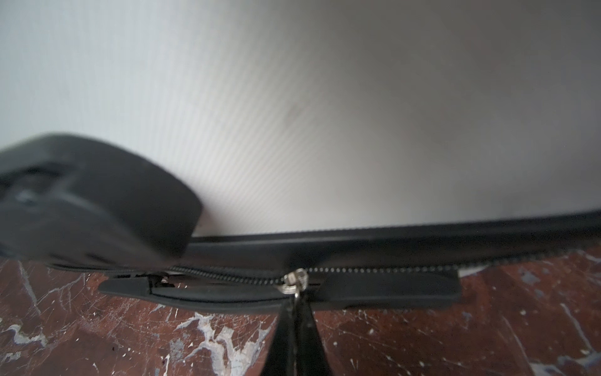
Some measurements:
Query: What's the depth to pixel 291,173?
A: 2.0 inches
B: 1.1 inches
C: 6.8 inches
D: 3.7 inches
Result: A: 2.0 inches
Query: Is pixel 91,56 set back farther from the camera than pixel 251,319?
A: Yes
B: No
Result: B: No
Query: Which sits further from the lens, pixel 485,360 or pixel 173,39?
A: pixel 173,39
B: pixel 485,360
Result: B: pixel 485,360
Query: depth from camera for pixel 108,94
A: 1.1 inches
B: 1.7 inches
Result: B: 1.7 inches
